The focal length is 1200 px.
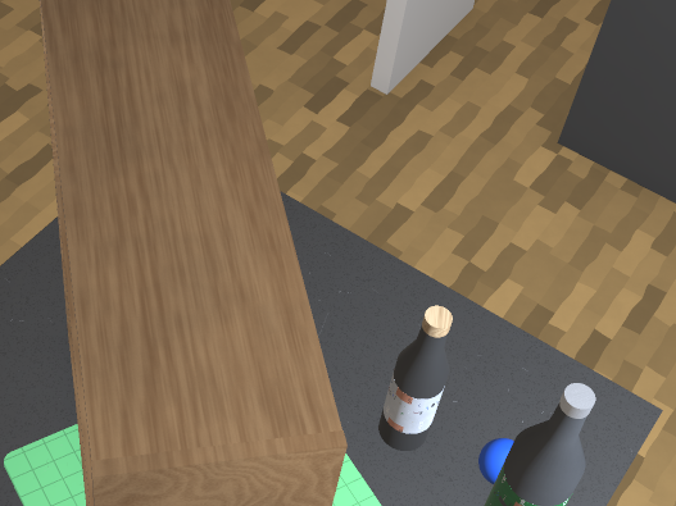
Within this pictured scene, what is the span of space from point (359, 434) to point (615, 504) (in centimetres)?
105.2

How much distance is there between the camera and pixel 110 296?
83.3 cm

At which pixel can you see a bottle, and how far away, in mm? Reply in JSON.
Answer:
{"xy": [417, 384], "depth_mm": 1345}

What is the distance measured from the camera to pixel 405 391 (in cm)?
136.2

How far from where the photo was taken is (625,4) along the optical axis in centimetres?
262.3

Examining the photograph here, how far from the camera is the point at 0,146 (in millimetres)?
2741

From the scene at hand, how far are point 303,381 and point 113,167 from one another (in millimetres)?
236

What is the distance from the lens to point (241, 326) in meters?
0.831

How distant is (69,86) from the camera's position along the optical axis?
37.87 inches

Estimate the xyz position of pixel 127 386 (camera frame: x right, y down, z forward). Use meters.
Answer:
(-0.139, 0.088, 0.787)

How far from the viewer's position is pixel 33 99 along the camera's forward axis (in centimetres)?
285.3

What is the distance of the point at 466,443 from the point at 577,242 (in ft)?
4.525

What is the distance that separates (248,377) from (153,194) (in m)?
0.178

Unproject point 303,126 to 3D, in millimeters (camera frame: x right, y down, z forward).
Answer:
(-84, -307, 2904)

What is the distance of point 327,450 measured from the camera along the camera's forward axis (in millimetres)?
779
